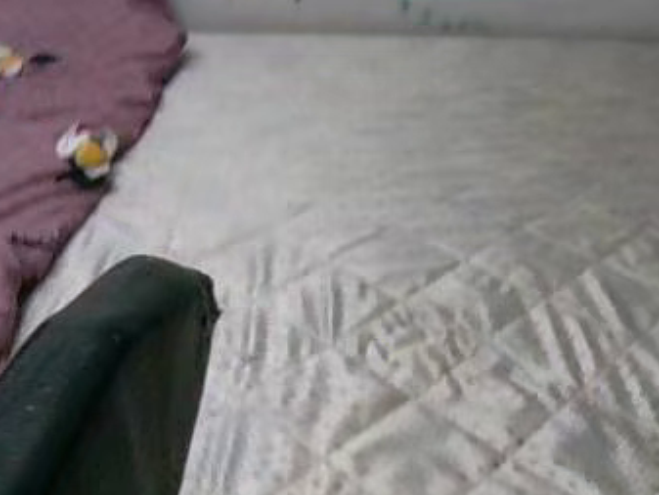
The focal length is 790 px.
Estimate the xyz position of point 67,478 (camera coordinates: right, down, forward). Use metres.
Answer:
(-0.021, 0.018, 0.066)

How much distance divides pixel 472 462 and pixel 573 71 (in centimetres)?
84.8

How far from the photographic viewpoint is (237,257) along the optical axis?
81.9cm

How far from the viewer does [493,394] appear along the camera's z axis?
640 millimetres

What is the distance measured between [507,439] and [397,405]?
9.0cm

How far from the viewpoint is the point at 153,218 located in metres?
0.887

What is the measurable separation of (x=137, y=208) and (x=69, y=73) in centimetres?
34.1

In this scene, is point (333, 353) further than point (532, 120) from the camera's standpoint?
No

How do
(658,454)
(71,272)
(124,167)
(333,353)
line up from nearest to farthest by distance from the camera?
(658,454) → (333,353) → (71,272) → (124,167)

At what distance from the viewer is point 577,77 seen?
1.231m

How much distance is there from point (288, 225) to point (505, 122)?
1.281 feet

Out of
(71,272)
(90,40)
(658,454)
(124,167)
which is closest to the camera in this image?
(658,454)

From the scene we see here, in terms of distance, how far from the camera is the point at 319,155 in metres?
1.004

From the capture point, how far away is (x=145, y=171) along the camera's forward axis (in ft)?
3.210

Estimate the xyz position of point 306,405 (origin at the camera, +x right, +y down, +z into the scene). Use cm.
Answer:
(-1.7, 12.5, 64.0)

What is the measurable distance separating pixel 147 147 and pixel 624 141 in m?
0.618

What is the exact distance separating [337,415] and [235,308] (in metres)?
0.167

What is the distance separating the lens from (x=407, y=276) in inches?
30.68

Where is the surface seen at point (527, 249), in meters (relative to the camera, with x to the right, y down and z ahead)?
(0.205, 0.002, 0.814)

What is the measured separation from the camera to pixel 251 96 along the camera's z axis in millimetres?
1165

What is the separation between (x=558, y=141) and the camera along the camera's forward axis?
1030 mm

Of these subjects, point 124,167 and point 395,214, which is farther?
point 124,167

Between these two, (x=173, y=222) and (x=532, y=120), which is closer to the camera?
(x=173, y=222)
